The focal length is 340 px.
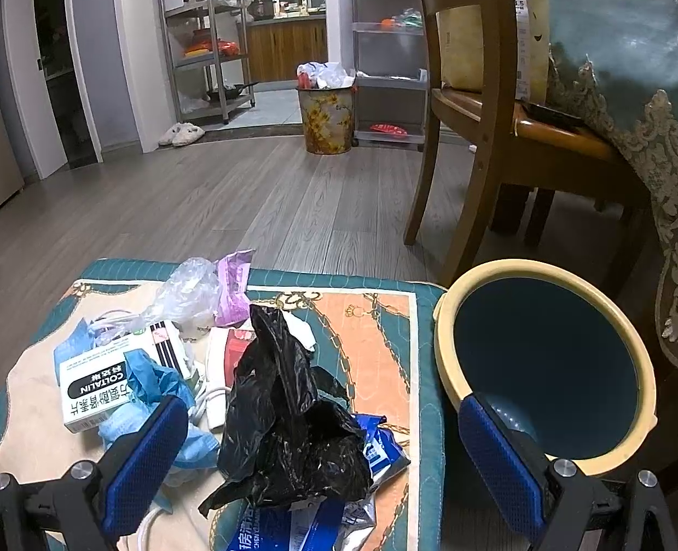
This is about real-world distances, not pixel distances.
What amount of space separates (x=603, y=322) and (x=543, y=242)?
0.648 meters

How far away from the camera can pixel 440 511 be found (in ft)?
0.625

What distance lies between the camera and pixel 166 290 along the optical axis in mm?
317

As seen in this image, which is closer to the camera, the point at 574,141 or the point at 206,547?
the point at 206,547

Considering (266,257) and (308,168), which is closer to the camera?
(266,257)

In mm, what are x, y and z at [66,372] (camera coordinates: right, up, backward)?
(-247, -82, -221)

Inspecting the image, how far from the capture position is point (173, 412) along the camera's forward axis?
0.091 meters

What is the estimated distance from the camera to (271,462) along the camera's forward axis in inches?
5.16

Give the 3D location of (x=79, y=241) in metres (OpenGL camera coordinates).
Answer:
(-0.924, 0.149, -0.940)

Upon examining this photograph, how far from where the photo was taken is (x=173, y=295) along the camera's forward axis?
0.309 m

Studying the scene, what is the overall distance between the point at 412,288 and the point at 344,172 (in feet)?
3.056

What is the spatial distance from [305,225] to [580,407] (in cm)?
77.5

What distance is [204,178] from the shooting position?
4.036 ft

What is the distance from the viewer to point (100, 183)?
4.561 ft

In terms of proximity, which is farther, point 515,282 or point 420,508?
point 515,282

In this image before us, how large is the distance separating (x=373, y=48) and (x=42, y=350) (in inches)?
59.57

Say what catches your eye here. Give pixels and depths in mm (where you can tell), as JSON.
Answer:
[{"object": "patterned cushion", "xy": [382, 321], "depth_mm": 330}, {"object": "clear plastic bag", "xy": [188, 291]}, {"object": "white box", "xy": [98, 387], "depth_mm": 218}, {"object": "yellow-rimmed bin", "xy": [546, 365], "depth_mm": 393}, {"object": "black plastic bag", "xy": [289, 419], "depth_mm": 134}]

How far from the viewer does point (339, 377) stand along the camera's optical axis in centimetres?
28.5
